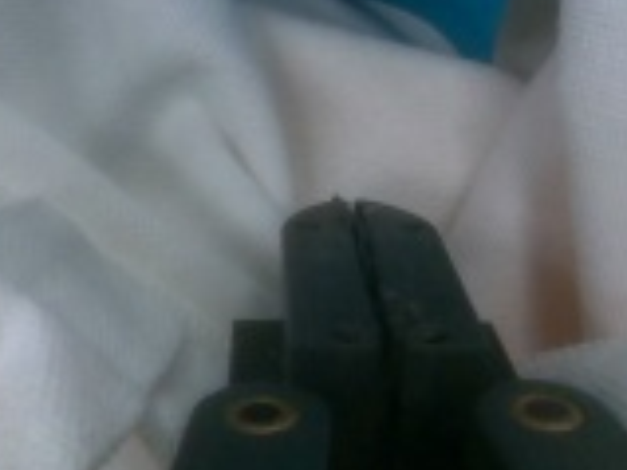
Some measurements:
I'd like to know the distance between the point at (352,108) and the point at (348,238). Report lengths in millimeters. A rough figure will do. Leave out the unit. 37
What is the distance between the camera and the point at (593,432)? Report lengths in millimeters. A rough figure will do. Leave out the unit. 70
the depth at the point at (163,136)? Report lengths in millimeters. A rough figure will do. Leave out the unit. 128
Tell me which of the point at (325,321) and the point at (195,136) is more distant from the lens. point at (195,136)
does the point at (348,238) sit closer to the lens than the point at (297,84) does
(yes/no) yes
What's the distance to the point at (352,108) from the camera position? Report lengths in millimeters. A rough figure will do. Leave out the unit. 132
What's the distance between the point at (297,84) and the point at (325,321)? Report lengths in millimeters. A rough figure will do. Leave out the unit. 59
Checking: how far is the point at (593,432) from the point at (195,136)? Report lengths in millimeters. A rough figure will do. Leave out the unit. 76
